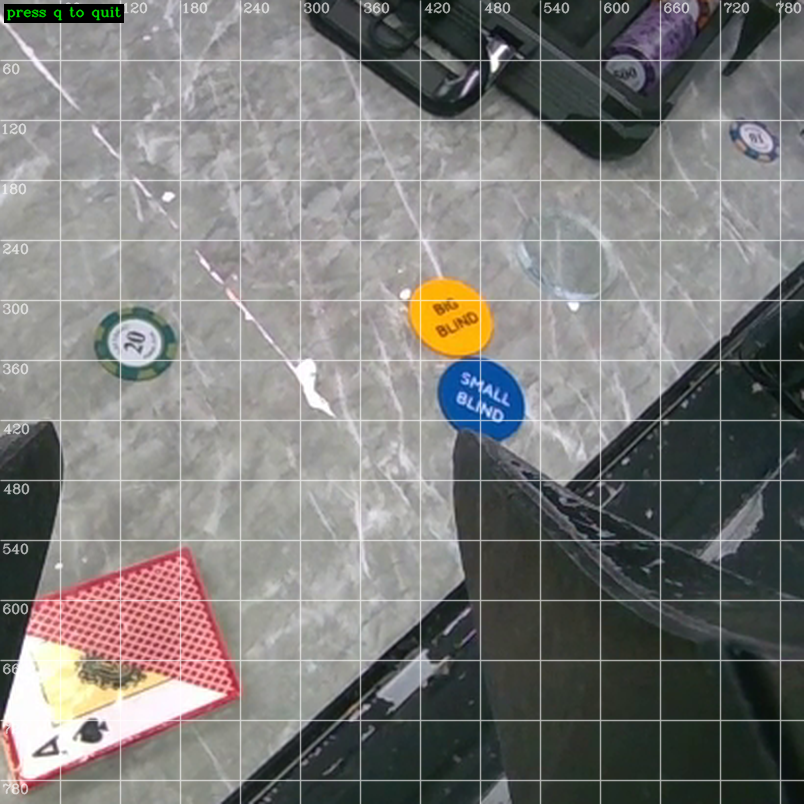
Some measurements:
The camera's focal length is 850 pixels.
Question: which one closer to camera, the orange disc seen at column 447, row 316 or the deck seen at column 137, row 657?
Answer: The deck

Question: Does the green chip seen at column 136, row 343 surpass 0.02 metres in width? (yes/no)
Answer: Yes

